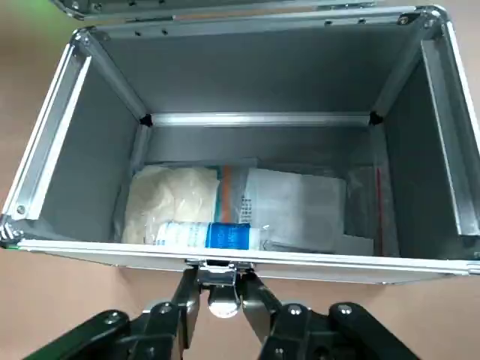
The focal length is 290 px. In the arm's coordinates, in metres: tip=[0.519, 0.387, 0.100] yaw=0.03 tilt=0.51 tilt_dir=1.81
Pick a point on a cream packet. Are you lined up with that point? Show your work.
Cream packet: pixel (169, 206)
Spot straight below the gripper: (225, 282)
Error right in the picture ≈ -0.065 m
Error up in the picture ≈ 0.069 m
Picture right, in the arm's axes = (cos(yaw), sin(yaw)) = (cos(0.03), sin(0.03)) = (1.000, 0.030)
Picture up, in the arm's axes = (-sin(yaw), cos(yaw)) = (-0.030, 1.000)
Move = error right * picture right + error up * picture up = -0.065 * (1.000, 0.030) + 0.069 * (-0.030, 1.000) = (-0.067, 0.067) m
New position = tip + move = (0.519, 0.387) + (-0.067, 0.067) = (0.452, 0.454) m
Length of the move = sqrt((-0.067)^2 + 0.067^2) = 0.095 m
Lined up (within 0.02 m)? 0.095 >= 0.02, so no
